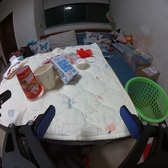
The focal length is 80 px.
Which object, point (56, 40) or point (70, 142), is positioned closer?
point (70, 142)

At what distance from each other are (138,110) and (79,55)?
0.538 m

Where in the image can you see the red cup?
[29, 82]

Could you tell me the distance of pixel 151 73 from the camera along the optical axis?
0.668 m

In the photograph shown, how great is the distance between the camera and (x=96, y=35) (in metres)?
1.417

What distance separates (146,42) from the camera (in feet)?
2.488

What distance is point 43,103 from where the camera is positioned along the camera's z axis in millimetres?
234

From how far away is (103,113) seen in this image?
20.2 cm

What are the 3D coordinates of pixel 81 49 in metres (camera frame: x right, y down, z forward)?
(-0.017, -0.205, 0.450)

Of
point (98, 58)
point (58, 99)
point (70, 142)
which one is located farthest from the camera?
point (98, 58)

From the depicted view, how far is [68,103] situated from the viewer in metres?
0.231

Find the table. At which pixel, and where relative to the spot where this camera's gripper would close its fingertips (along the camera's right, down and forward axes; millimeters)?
[87,135], offset (-1, 86, 29)

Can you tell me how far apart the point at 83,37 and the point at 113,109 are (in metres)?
1.664

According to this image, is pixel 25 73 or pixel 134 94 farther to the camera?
pixel 134 94

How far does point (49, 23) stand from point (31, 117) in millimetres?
2772

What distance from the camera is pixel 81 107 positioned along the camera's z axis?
222 mm

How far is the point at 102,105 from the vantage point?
0.222 metres

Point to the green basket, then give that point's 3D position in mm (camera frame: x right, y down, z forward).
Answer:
(147,99), at (393, 99, 370)

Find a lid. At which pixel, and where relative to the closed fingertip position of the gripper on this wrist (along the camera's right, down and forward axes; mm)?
(80, 62), offset (-24, -136, 243)

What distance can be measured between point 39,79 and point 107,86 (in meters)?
0.233

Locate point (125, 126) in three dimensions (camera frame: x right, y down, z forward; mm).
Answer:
(105, 110, 165)
